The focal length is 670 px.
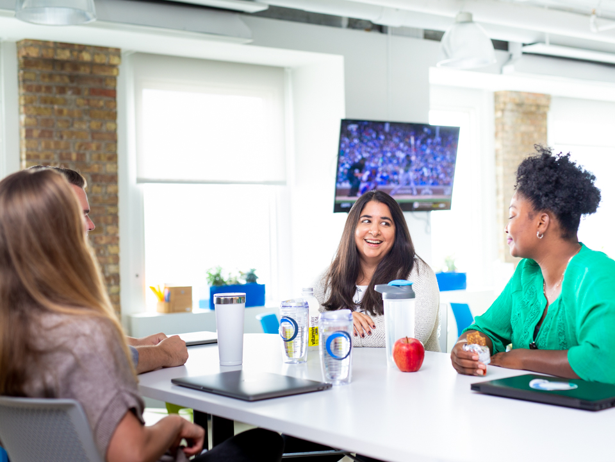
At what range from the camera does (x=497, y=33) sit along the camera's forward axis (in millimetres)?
5488

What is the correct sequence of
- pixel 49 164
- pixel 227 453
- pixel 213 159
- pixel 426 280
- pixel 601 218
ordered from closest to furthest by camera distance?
pixel 227 453 → pixel 426 280 → pixel 49 164 → pixel 213 159 → pixel 601 218

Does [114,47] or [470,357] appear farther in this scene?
[114,47]

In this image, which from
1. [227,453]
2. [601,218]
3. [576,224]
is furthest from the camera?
[601,218]

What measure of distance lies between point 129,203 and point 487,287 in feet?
12.0

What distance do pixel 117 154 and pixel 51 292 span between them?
374 cm

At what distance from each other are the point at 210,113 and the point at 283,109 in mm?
656

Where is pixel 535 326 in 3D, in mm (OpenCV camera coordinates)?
(699, 292, 2062)

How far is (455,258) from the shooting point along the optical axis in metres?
6.62

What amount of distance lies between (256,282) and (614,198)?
5.07 m

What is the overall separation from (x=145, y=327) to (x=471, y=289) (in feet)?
10.6

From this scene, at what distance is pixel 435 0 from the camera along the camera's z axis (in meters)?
4.66

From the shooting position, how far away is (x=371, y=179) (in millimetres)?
5289

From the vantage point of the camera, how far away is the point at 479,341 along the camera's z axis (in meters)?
2.05

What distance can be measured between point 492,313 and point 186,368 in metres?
1.00

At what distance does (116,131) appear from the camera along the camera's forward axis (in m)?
4.81

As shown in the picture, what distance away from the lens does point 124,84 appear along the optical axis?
4.96m

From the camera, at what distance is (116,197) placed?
4785 mm

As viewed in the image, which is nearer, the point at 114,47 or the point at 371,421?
the point at 371,421

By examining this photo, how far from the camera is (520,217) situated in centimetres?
211

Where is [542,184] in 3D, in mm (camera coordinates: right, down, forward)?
(721, -143, 2064)

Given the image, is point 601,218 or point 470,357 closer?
point 470,357

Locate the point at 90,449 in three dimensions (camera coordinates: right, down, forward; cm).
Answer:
(-40, 40, 122)
